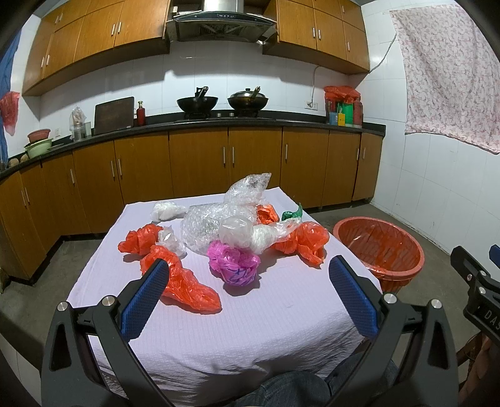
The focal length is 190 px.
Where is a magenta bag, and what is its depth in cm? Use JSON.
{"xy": [234, 263], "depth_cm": 27.3}
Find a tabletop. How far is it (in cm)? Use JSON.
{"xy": [194, 338], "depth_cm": 20.7}
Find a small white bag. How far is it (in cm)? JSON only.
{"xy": [164, 210], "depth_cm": 49.6}
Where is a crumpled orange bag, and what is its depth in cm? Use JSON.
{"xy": [304, 241], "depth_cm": 35.3}
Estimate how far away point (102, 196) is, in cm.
106.4
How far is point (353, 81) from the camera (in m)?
1.68
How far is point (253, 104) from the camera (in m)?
1.31
